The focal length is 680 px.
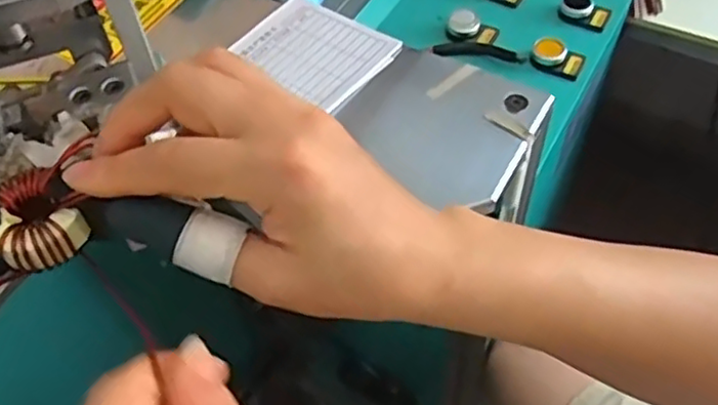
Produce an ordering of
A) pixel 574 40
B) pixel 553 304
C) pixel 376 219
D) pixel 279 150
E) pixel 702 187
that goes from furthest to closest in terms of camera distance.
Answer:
pixel 702 187, pixel 574 40, pixel 553 304, pixel 376 219, pixel 279 150

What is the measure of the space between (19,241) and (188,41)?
1.620 feet

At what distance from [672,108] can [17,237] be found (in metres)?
1.389

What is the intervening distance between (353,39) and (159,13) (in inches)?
6.23

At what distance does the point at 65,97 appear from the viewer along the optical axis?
31.5 cm

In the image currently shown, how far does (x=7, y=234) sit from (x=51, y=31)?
0.125 m

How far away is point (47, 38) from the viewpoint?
331mm

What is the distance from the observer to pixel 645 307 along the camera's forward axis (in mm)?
292

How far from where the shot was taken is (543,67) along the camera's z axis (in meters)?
0.594

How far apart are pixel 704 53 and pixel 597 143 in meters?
0.603

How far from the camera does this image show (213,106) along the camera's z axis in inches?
9.29

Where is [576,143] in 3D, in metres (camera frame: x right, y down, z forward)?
(0.204, -0.056, 0.645)

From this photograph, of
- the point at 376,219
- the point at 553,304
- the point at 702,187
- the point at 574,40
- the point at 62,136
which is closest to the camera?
the point at 376,219

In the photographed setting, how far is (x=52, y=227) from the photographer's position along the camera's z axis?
25.1 centimetres

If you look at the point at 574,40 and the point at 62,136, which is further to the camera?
the point at 574,40

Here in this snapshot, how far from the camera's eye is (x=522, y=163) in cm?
43.6

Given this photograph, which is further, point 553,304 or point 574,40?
point 574,40

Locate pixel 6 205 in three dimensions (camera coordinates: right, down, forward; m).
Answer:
(-0.133, 0.001, 0.258)

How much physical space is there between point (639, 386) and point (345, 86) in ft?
0.839

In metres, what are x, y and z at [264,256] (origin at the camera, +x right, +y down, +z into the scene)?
(-0.033, 0.019, 0.239)

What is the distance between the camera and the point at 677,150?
127.3 centimetres

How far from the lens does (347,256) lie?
239mm
